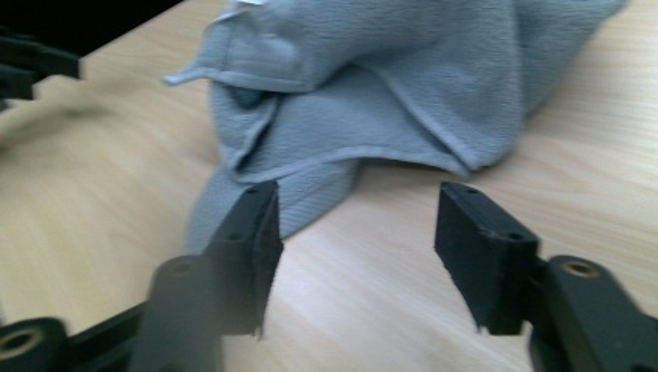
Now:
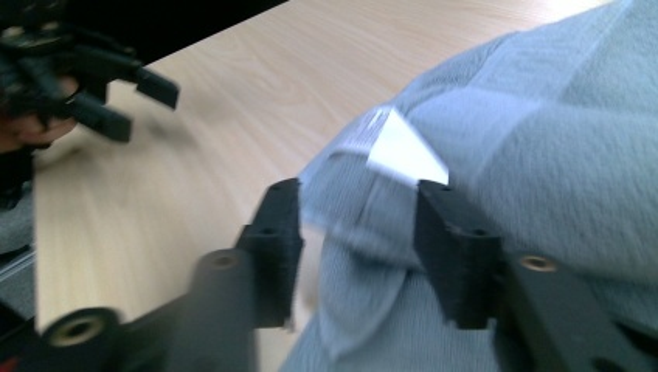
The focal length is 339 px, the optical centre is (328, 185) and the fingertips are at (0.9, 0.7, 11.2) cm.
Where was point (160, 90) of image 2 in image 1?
[61, 63]
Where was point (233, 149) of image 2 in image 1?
[153, 108]
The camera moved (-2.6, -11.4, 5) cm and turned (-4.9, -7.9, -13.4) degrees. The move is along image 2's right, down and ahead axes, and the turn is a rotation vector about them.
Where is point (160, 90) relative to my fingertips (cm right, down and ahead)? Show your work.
Match in image 1: (61, 63)
Lens distortion: small
Corrected for the turn = (61, 63) rotated by (4.9, 7.9, 13.4) degrees = (156, -10)
Shift in y = -10 - 90 = -100 px
Pixels from centre = -10 - 185 = -195 px
Depth = (focal length × move down - pixels from centre × move ahead) / shift = (339 × (-11.4) - (-195) × 5) / (-100) = (-3864.6 - (-975)) / (-100) = -2889.6 / (-100) = 28.9 cm
Right of the camera ≈ -14.4 cm
Down from the camera ≈ -8.2 cm
From the fingertips = (right, down, depth) - fingertips = (-14.4, -8.2, 28.9) - (0.9, 0.7, 11.2) = (-15.3, -8.9, 17.7) cm
Between the fingers? no
